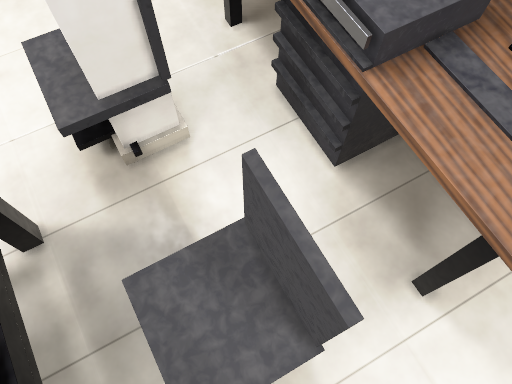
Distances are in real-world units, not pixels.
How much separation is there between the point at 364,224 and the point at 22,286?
1.60 metres

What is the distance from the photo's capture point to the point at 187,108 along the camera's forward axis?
2299mm

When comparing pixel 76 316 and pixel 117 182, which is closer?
pixel 76 316

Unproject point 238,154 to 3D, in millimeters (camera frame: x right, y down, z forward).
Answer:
(-91, -195, 2180)

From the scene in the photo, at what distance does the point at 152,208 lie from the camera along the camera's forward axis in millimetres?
2049

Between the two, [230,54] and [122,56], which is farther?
[230,54]

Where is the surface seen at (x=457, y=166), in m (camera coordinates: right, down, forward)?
(0.633, -0.080, 1.319)

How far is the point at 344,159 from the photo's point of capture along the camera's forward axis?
2.13m

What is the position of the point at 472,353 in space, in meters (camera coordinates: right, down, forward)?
(0.920, 0.686, 1.783)

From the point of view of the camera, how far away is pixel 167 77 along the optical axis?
1754 millimetres

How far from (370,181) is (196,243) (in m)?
1.05

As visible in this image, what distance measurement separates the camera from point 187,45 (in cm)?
248.8

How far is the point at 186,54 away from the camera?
245.9 centimetres

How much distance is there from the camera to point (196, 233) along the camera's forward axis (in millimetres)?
1997

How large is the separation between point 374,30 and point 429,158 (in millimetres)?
456

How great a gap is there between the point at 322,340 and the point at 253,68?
1.69 m

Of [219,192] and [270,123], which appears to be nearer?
[219,192]

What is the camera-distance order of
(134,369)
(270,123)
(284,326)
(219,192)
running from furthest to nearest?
(270,123) → (219,192) → (134,369) → (284,326)

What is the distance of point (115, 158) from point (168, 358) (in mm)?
1189

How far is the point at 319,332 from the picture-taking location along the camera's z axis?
1.18 m

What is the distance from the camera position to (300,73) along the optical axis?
1.93 metres

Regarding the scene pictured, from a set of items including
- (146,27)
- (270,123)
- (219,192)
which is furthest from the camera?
(270,123)

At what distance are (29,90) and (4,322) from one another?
168.0cm
